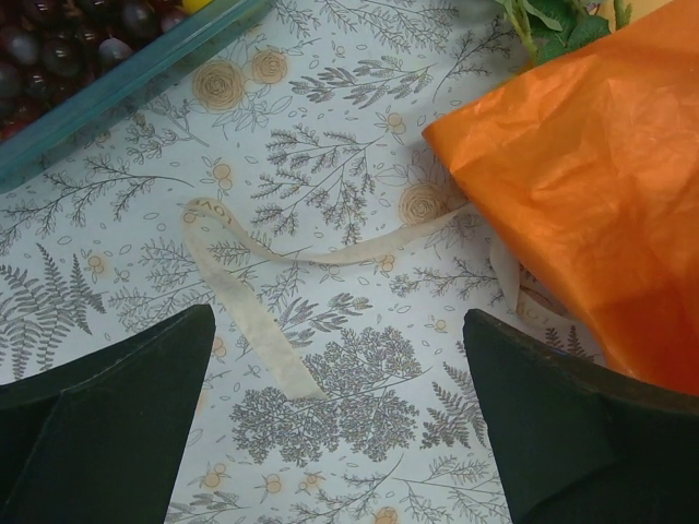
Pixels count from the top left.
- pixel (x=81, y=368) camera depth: 8.8 centimetres.
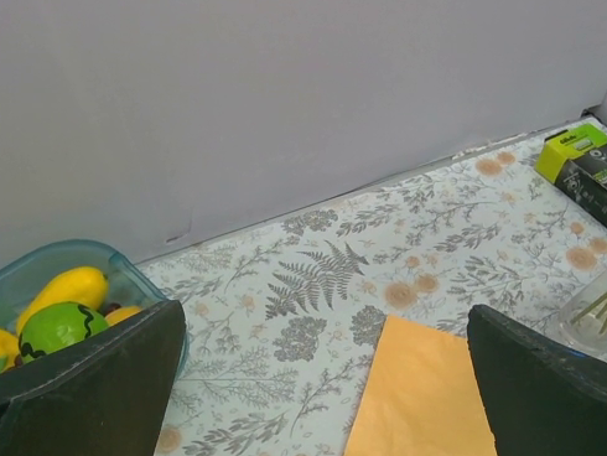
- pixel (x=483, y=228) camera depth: 67.9 centimetres.
